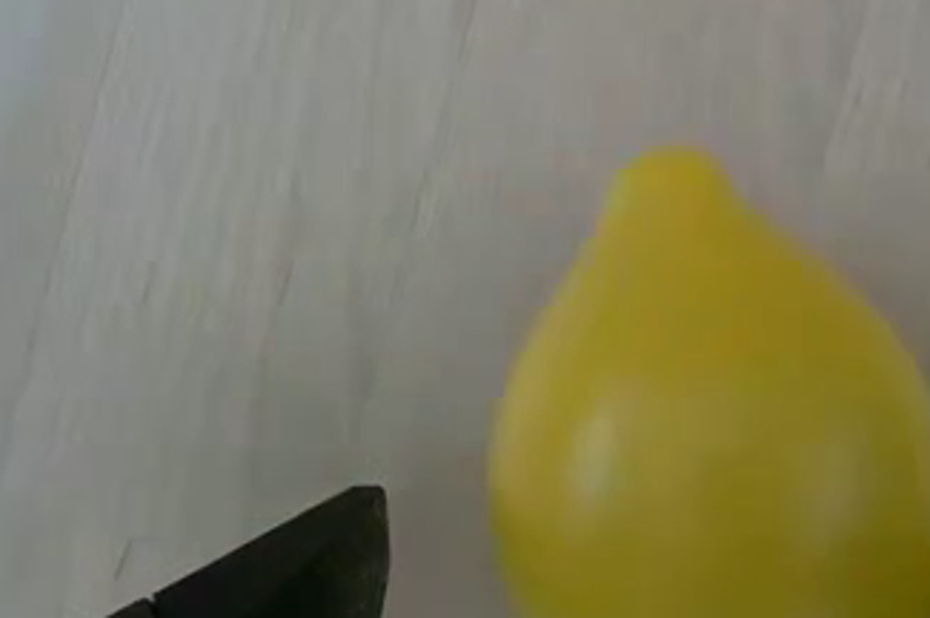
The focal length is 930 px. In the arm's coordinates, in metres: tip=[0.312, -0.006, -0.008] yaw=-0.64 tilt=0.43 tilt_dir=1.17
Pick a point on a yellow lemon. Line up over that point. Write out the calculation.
Yellow lemon: at (722, 493)
Going straight down, the gripper lands at: (643, 534)
Offset right in the image ≈ 0.007 m
Offset up in the image ≈ 0.007 m
Image right, in the arm's axes = (cos(yaw), sin(yaw)) = (cos(-0.64), sin(-0.64)) = (0.802, -0.597)
Image up, in the arm's axes = (-sin(yaw), cos(yaw)) = (0.597, 0.802)
Move = offset right × image right + offset up × image up = 0.007 × (0.802, -0.597) + 0.007 × (0.597, 0.802) = (0.010, 0.001) m
New position = tip + move = (0.312, -0.006) + (0.010, 0.001) = (0.322, -0.005) m
Distance to move = √(0.010² + 0.001²) = 0.010 m
Lined up to begin with (within 0.02 m)? 0.010 < 0.02, so yes
